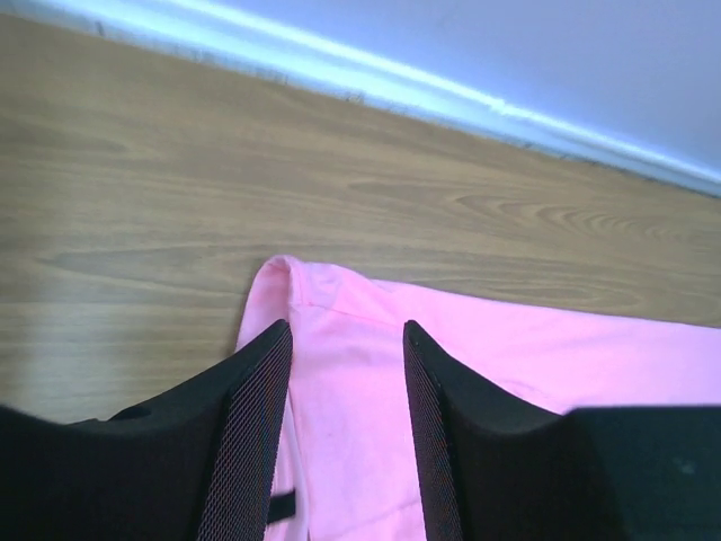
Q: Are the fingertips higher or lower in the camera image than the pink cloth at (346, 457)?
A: higher
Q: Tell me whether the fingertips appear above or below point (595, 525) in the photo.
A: above
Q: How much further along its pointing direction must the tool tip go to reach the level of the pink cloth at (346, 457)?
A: 9 millimetres
